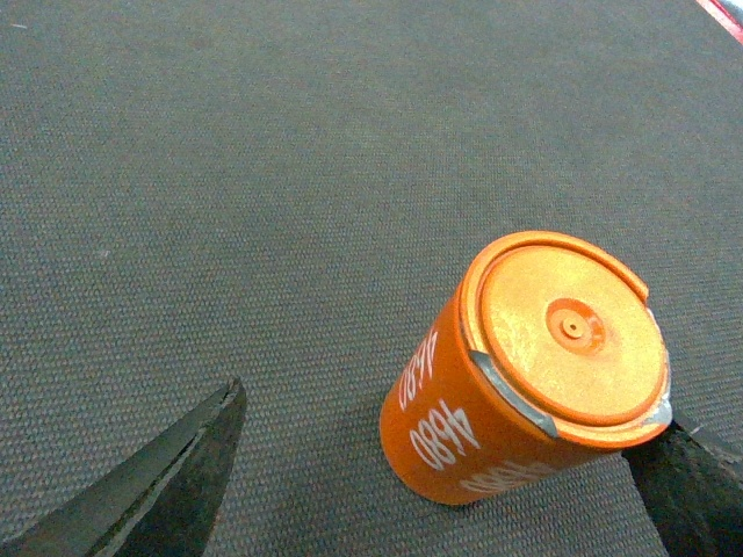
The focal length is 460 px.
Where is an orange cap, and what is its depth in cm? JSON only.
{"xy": [527, 370], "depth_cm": 7.9}
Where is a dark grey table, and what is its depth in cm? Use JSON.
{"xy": [232, 174], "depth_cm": 20.6}
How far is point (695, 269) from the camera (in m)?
0.227
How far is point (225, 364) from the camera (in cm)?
15.9
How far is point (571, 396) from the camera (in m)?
0.078
